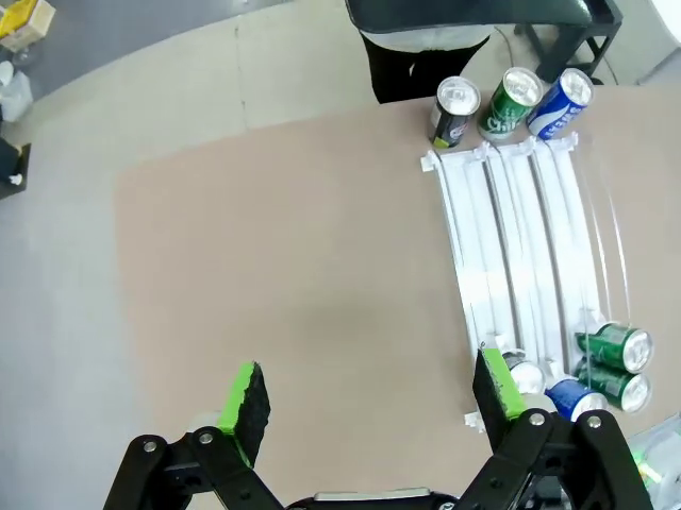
distance from camera to the spot at <321, 430>?
(a) 0.51 m
(b) 0.88 m
(a)
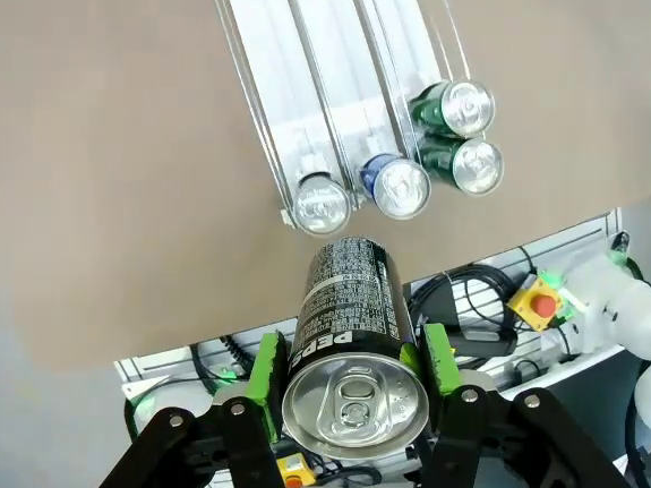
distance from camera to the spot at <551, 324>?
(a) 1.87 m
(b) 1.12 m
(c) 3.13 m
(d) 0.67 m
(d)
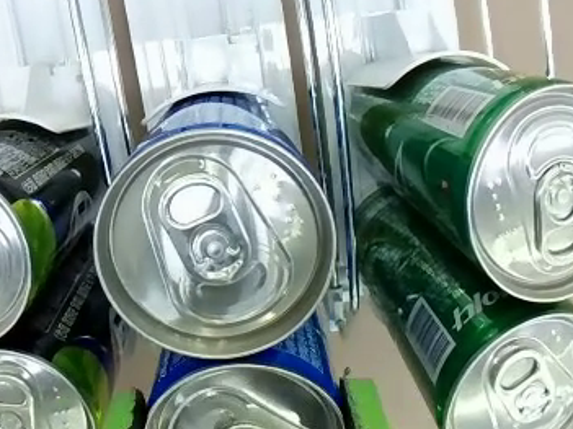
distance from camera to the spot at <0, 33>?
(a) 0.23 m
(b) 0.11 m
(c) 0.47 m
(d) 0.99 m
(a)
